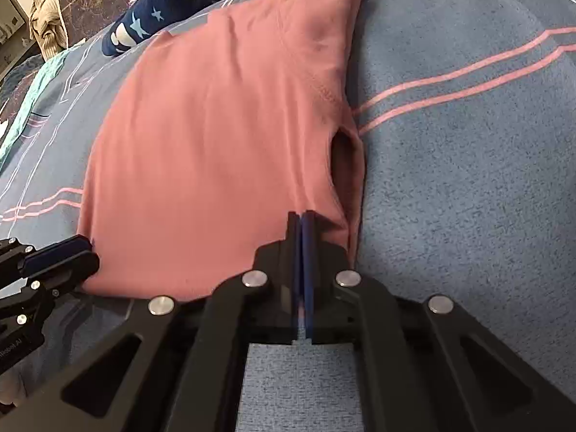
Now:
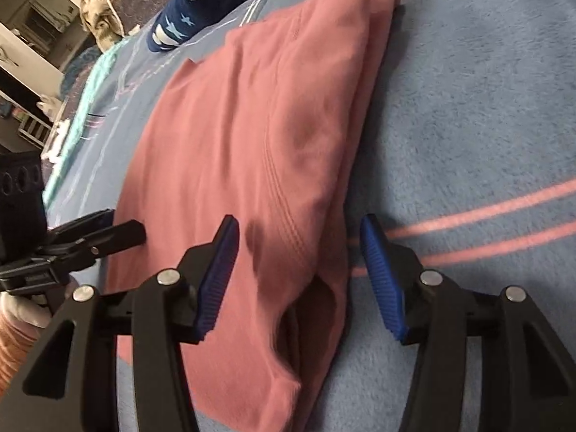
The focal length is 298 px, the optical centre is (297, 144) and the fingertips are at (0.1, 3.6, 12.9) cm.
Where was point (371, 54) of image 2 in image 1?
[351, 6]
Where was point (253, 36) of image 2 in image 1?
[240, 9]
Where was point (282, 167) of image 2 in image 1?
[306, 52]
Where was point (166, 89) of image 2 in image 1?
[146, 53]
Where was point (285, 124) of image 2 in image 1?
[303, 29]
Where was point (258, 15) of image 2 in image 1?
[234, 5]
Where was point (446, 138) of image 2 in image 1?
[412, 44]
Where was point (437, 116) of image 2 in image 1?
[403, 33]
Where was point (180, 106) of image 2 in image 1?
[167, 59]
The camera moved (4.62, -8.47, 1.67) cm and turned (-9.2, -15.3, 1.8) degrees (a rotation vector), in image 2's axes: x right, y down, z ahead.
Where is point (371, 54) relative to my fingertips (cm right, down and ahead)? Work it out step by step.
In image 1: (351, 6)
Lens distortion: too large to triangulate
Depth by eye ≈ 14.3 cm
Right of the camera ≈ 3.7 cm
Down from the camera ≈ -4.5 cm
Offset = (right, down, depth) - fingertips = (3.7, -4.5, 14.3) - (0.1, 3.6, 12.9) = (3.6, -8.1, 1.4) cm
Between the fingers? no
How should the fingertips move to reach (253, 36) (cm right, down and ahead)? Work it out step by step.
In image 1: (240, 9)
Lens distortion: too large to triangulate
Depth by eye ≈ 23.2 cm
Right of the camera ≈ -3.7 cm
Down from the camera ≈ -8.9 cm
Offset = (right, down, depth) - fingertips = (-3.7, -8.9, 23.2) - (0.1, 3.6, 12.9) = (-3.8, -12.5, 10.3) cm
Between the fingers? no
